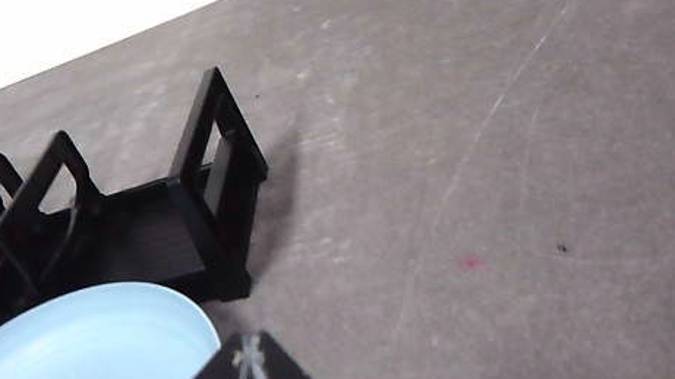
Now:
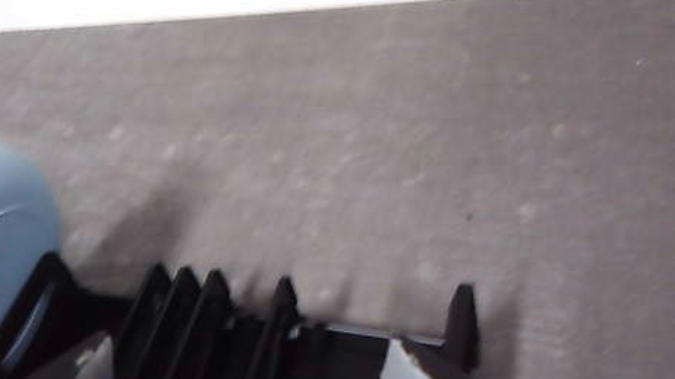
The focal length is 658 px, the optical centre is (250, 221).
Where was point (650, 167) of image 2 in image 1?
[397, 15]
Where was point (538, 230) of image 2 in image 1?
[312, 81]
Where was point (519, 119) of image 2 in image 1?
[293, 30]
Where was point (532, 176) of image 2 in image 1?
[305, 55]
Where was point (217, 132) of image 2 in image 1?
[44, 130]
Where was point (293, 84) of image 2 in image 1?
[111, 80]
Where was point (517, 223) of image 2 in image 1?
[295, 84]
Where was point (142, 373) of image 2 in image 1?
out of view
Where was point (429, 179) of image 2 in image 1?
hidden
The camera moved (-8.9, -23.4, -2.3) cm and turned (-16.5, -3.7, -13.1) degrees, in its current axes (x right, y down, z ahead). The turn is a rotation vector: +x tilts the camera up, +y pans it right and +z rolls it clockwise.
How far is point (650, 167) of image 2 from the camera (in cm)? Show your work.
Same point in image 1: (397, 15)
Lens distortion: small
Corrected for the turn = (397, 15) rotated by (16.5, 3.7, 13.1) degrees = (541, -173)
Parallax in y = -173 - 167 = -340 px
Pixels from centre = -173 - 221 = -394 px
Depth = (focal length * move down - pixels from centre * move ahead) / parallax = (658 * (-23.4) - (-394) * (-2.3)) / (-340) = (-15397.2 - 906.2) / (-340) = -16303.4 / (-340) = 48.0 cm
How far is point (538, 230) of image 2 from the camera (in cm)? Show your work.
Same point in image 1: (312, 81)
Lens distortion: small
Corrected for the turn = (312, 81) rotated by (16.5, 3.7, 13.1) degrees = (422, -111)
Parallax in y = -111 - 230 = -341 px
Pixels from centre = -111 - 221 = -332 px
Depth = (focal length * move down - pixels from centre * move ahead) / parallax = (658 * (-23.4) - (-332) * (-2.3)) / (-341) = (-15397.2 - 763.6) / (-341) = -16160.8 / (-341) = 47.4 cm
